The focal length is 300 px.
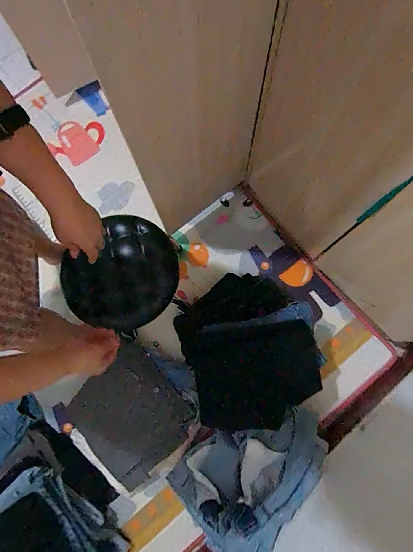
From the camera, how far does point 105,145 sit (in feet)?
4.192

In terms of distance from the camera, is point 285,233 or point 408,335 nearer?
point 408,335

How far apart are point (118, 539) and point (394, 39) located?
128.6cm

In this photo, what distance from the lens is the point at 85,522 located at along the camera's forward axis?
851 mm

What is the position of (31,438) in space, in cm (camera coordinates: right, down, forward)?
(-56.1, 51.8, 96.9)

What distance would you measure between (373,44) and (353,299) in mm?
767

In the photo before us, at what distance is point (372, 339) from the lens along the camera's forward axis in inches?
41.81

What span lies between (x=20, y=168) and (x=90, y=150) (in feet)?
3.241

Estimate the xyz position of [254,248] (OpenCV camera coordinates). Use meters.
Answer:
(0.186, -0.107, 1.175)

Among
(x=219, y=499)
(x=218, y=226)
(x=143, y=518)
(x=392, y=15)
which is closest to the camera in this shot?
(x=392, y=15)

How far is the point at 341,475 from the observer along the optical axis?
2.629 ft

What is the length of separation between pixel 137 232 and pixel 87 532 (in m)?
0.840

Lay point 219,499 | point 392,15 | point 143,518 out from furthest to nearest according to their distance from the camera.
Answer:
point 143,518 → point 219,499 → point 392,15

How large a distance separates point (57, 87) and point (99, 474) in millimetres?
1396

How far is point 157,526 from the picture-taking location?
949mm

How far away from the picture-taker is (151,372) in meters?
1.018

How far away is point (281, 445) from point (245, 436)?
0.103 m

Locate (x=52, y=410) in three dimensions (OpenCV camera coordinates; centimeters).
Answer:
(-51.7, 45.0, 101.4)

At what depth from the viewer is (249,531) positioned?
78.4 cm

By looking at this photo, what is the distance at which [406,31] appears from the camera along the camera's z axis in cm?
35.6

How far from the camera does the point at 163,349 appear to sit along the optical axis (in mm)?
1053

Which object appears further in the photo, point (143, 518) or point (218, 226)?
point (218, 226)

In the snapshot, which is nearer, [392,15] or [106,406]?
[392,15]
